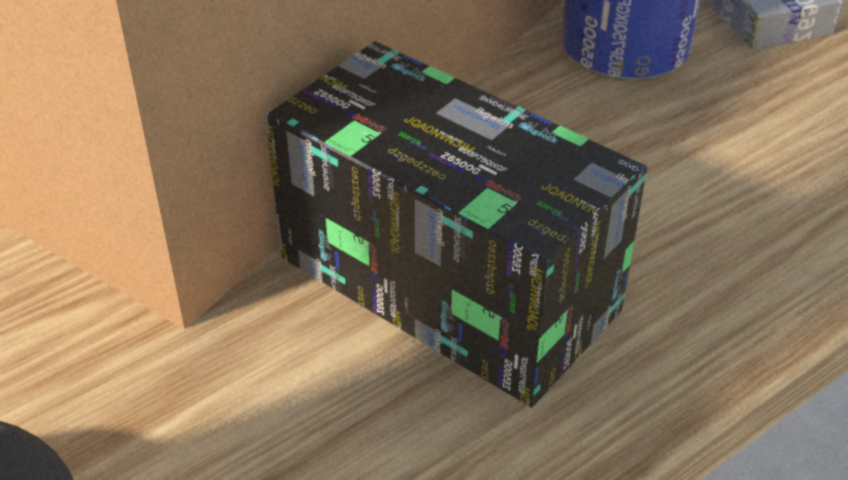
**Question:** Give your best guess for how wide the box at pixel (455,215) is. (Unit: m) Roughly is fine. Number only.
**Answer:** 0.10

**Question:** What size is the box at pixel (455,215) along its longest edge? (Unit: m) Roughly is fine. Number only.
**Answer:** 0.15

